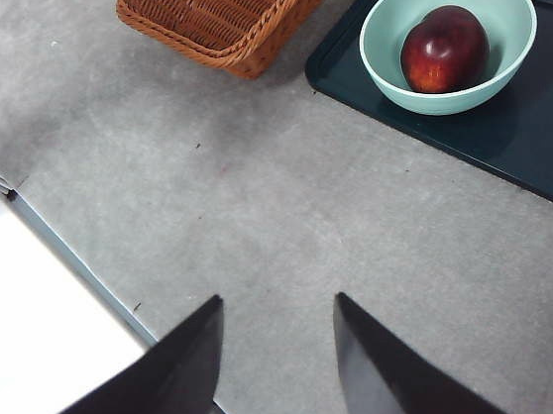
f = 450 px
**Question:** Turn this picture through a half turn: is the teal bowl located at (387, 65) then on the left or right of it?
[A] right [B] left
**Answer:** [B]

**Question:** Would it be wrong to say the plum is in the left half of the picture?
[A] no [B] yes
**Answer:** [B]

